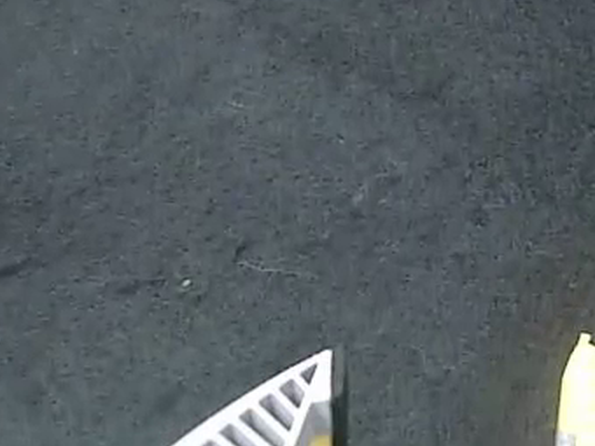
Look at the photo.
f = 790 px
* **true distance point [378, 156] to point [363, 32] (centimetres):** 4.5
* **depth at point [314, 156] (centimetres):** 22.9
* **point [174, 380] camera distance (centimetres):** 20.0
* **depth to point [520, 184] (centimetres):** 22.4
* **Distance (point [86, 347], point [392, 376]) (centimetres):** 7.7
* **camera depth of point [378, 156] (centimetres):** 22.8
